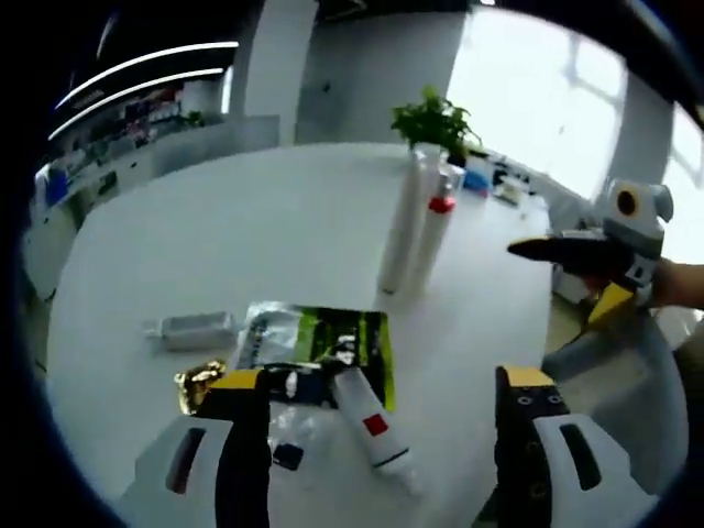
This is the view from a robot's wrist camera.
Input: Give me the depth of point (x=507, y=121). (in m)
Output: approximately 1.587 m
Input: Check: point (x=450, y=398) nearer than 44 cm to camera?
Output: yep
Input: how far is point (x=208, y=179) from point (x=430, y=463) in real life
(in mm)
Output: approximately 809 mm
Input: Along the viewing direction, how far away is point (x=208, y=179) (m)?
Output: approximately 0.537 m
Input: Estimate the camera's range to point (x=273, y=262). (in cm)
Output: approximately 31.1 cm
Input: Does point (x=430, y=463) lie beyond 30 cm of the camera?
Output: nope
